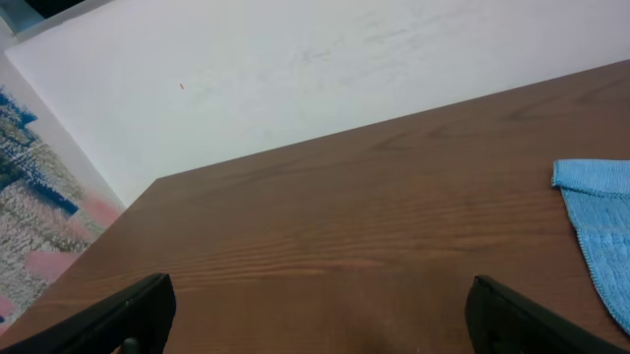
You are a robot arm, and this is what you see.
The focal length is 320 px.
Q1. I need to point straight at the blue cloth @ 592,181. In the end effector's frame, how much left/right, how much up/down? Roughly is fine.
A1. Right 27 centimetres, down 7 centimetres.

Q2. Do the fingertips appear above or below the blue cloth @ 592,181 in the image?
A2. Below.

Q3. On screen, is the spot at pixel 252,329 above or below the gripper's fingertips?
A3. Below.

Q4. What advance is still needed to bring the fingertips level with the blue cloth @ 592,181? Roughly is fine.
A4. 21 centimetres.

